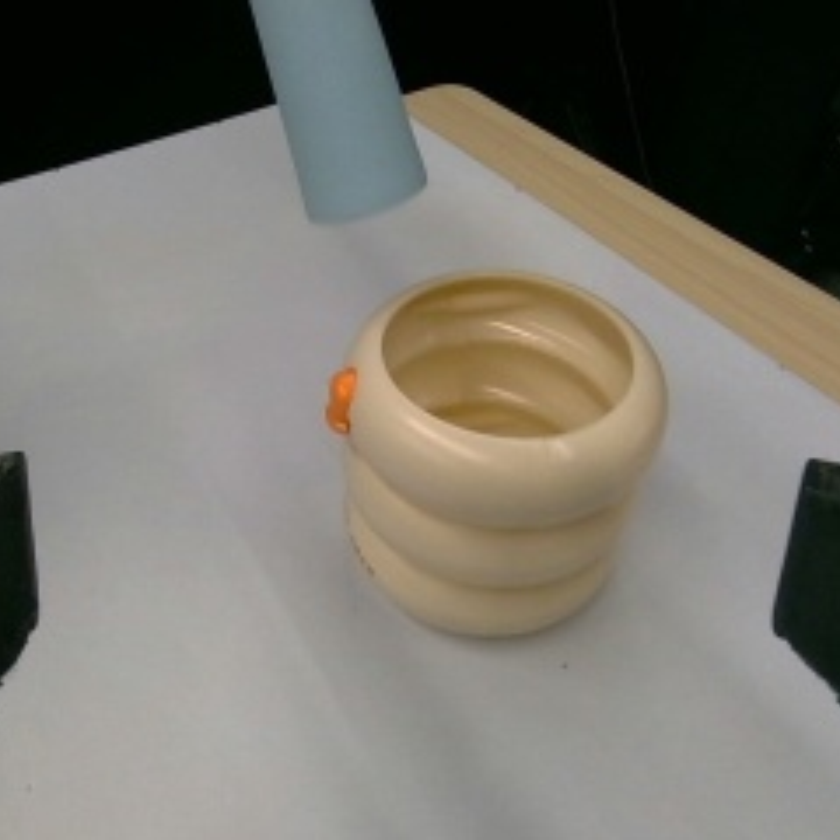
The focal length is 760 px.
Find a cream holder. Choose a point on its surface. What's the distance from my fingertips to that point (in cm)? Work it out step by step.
Where the fingertips would meet: pixel (388, 464), depth ≈ 11.2 cm
Cream holder: pixel (495, 411), depth ≈ 29.4 cm
Ahead = object depth − fingertip depth = 29.4 − 11.2 = 18.2 cm
Right of the fingertips ≈ 5.6 cm
Down from the fingertips ≈ -1.0 cm
Total distance = √(ahead² + right² + down²) = √(18.2² + 5.6² + (-1.0)²) = 19.1 cm
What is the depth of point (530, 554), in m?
0.237
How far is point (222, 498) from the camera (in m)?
0.328
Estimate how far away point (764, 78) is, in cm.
120.2
